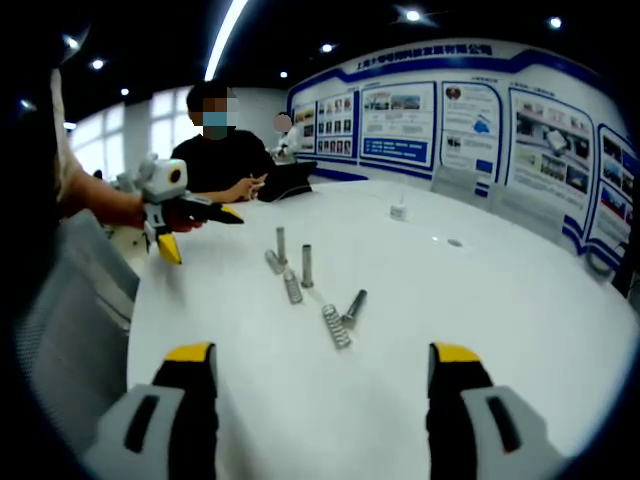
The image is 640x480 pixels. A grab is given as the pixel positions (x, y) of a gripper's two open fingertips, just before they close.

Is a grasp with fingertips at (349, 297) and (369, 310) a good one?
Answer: Yes

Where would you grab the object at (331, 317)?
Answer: [[321, 298], [371, 329]]

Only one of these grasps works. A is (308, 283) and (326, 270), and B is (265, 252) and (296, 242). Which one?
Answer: B

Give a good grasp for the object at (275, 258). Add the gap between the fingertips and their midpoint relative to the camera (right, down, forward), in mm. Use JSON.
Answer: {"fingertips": [[270, 246], [293, 247]], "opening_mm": 37, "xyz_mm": [-63, -1, 314]}

